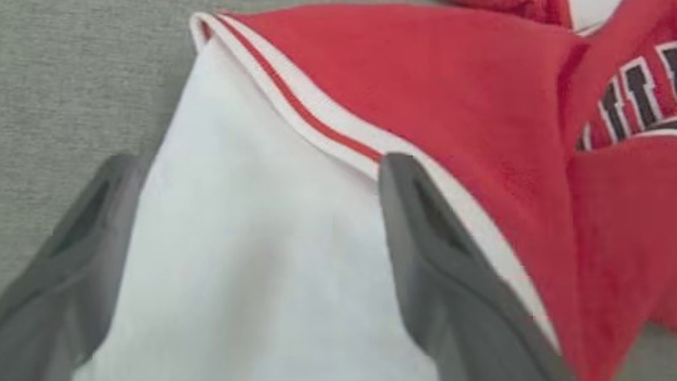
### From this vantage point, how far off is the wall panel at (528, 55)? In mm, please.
not in the image

### Depth check: is the point at (238, 344) in front of the garment at (492, 102) from the camera's point of view? (Y/N)
Y

